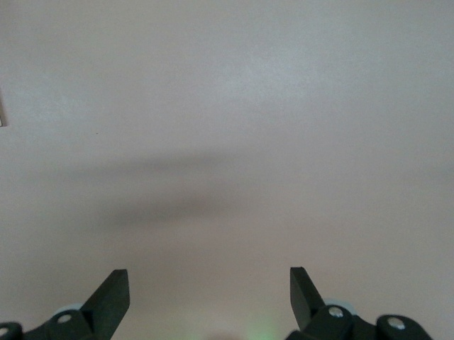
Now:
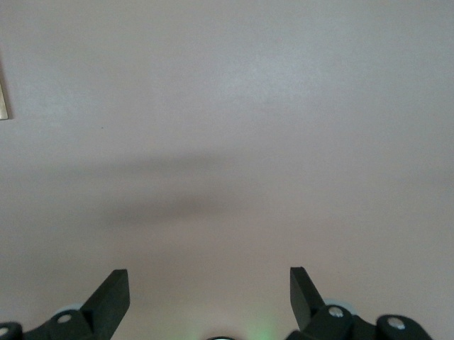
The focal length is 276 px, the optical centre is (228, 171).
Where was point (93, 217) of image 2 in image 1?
[90, 223]
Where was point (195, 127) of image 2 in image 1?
[191, 130]
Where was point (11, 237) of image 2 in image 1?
[8, 245]
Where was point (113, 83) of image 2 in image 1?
[107, 88]
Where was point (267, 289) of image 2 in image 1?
[267, 292]
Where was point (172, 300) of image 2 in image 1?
[171, 305]
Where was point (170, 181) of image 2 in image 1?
[167, 186]
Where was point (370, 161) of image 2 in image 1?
[369, 161]
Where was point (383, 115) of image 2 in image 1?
[381, 115]
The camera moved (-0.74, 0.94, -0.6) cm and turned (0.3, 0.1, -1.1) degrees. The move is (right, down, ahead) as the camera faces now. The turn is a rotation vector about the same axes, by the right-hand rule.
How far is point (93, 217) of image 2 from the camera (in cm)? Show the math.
Match in image 1: (90, 223)
Lens distortion: small
Corrected for the turn = (90, 223) rotated by (-0.3, -0.1, 1.1) degrees = (88, 222)
Parallax in x = 88 − 93 = -5 px, too small to triangulate
Depth ≈ 59.1 cm
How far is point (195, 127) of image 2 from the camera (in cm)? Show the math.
Match in image 1: (191, 130)
Lens distortion: small
Corrected for the turn = (191, 130) rotated by (-0.3, -0.1, 1.1) degrees = (191, 131)
Parallax in x = 191 − 195 = -4 px, too small to triangulate
Depth ≈ 55.2 cm
